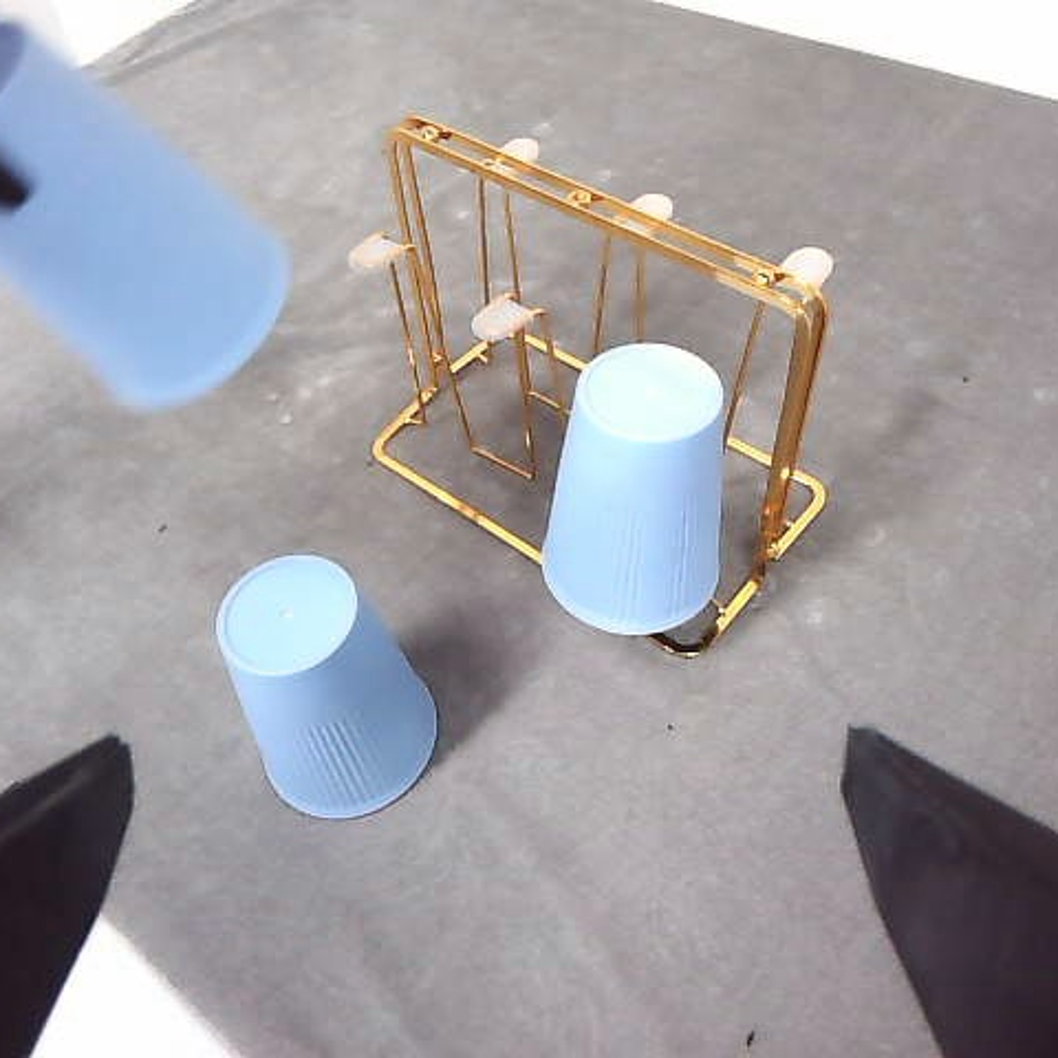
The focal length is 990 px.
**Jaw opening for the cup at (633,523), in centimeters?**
About 6.5 cm across.

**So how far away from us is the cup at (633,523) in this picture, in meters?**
0.386 m.

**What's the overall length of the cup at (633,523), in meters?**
It's about 0.123 m long.

